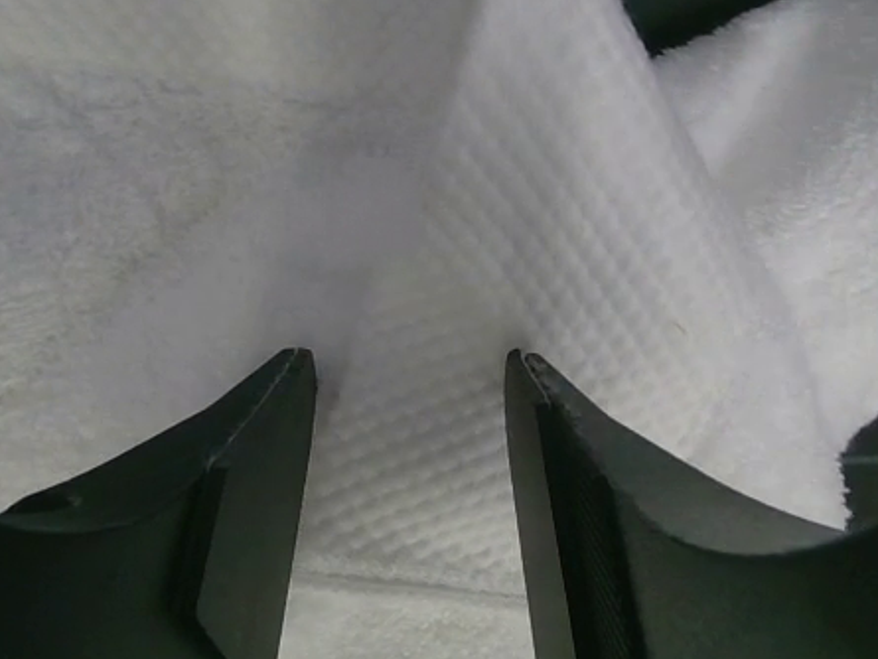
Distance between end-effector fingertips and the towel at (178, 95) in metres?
0.075 meters
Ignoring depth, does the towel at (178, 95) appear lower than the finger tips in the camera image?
no
